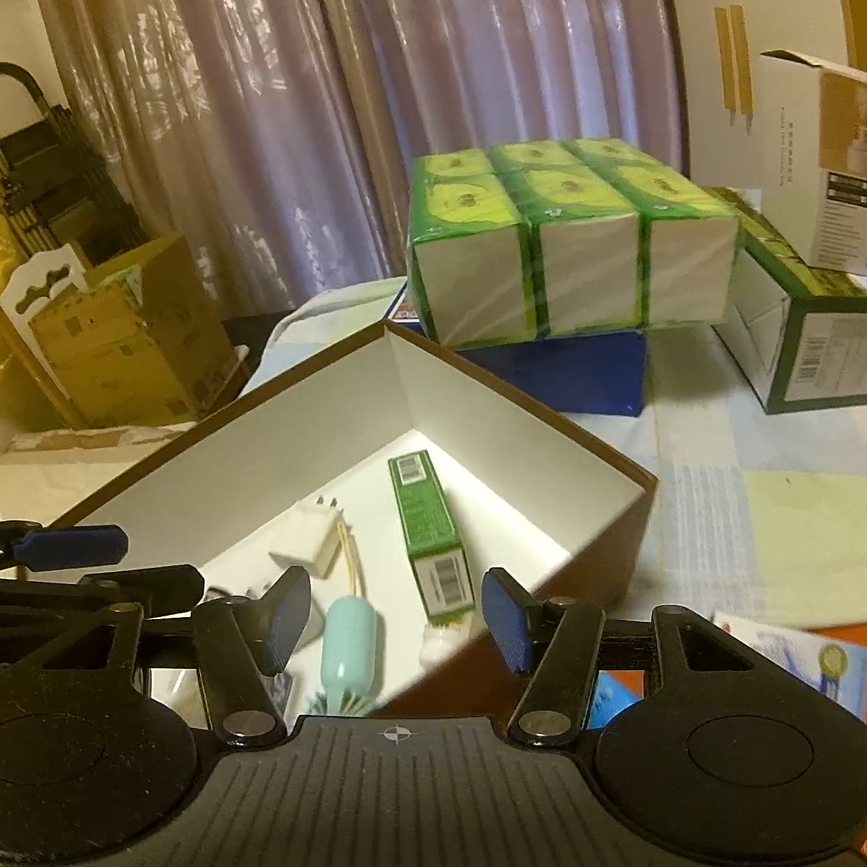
Out of the blue box at (579, 372) and the green carton at (687, 230), closest to the camera is the green carton.
Going straight from the long green box at (432, 539) to the green carton at (687, 230) covers 27 centimeters.
The long green box at (432, 539) measures 3 centimeters across.
In this image, the depth of the long green box at (432, 539) is roughly 26 centimeters.
